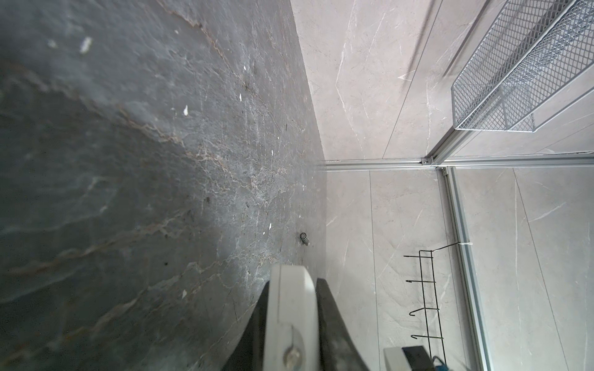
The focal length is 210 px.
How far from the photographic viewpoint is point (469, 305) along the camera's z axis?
2.189 feet

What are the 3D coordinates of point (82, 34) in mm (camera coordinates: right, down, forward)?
(-62, -38, 60)

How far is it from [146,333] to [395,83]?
0.545 metres

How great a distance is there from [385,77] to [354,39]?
123mm

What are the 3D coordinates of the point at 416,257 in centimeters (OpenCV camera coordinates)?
(43.7, 27.6, 75.6)

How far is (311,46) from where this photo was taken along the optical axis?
1.295 feet

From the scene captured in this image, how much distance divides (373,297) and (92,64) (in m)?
0.883

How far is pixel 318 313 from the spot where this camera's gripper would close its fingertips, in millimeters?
22

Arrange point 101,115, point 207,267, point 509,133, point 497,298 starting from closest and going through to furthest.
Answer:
point 101,115 → point 207,267 → point 509,133 → point 497,298

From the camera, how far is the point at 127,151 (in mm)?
72

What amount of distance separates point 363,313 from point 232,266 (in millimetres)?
777

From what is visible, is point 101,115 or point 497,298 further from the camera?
point 497,298

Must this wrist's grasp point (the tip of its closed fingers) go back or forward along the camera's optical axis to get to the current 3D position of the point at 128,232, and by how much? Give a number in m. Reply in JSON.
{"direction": "back", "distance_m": 0.023}

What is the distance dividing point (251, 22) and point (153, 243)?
168 mm

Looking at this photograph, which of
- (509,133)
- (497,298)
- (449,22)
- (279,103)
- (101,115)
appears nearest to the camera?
(101,115)

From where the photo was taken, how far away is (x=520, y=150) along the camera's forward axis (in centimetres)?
72.1

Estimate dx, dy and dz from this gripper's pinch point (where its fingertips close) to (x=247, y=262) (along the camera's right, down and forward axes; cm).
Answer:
(-3.6, 1.0, 6.3)

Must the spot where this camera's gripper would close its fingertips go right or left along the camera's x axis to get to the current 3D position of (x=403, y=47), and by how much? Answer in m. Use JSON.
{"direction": "right", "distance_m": 0.202}

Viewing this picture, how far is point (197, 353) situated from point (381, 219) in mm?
820

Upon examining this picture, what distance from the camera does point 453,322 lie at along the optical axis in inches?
26.57

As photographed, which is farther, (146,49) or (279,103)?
(279,103)

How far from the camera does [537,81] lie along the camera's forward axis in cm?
34.7

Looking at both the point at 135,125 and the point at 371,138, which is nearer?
the point at 135,125

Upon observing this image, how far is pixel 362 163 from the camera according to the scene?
876 millimetres

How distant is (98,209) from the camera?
0.063 metres

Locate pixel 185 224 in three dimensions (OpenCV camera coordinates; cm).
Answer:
(-5.2, 2.1, 9.7)

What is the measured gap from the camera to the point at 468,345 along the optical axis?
0.649 meters
